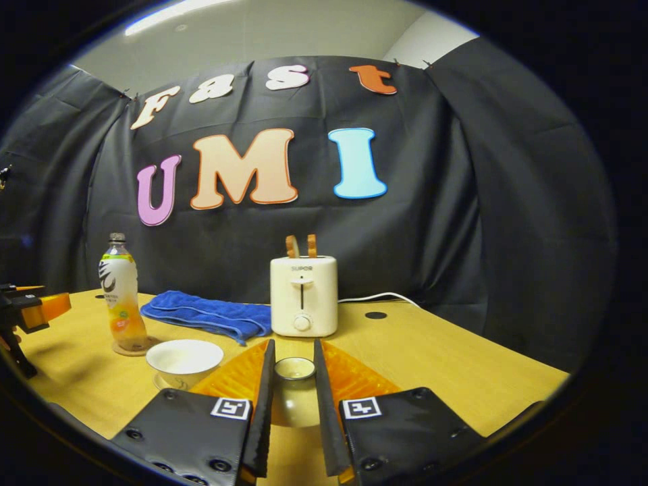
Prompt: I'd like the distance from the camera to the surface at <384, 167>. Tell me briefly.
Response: From the lens, the surface at <384, 167> is about 731 mm away.

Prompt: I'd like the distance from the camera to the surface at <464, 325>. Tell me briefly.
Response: From the lens, the surface at <464, 325> is about 614 mm away.

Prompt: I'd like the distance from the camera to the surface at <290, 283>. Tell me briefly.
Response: From the lens, the surface at <290, 283> is about 400 mm away.

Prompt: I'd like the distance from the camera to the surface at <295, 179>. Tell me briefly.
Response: From the lens, the surface at <295, 179> is about 752 mm away.

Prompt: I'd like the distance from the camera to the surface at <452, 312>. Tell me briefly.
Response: From the lens, the surface at <452, 312> is about 661 mm away.

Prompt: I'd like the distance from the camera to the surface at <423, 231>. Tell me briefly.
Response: From the lens, the surface at <423, 231> is about 695 mm away.

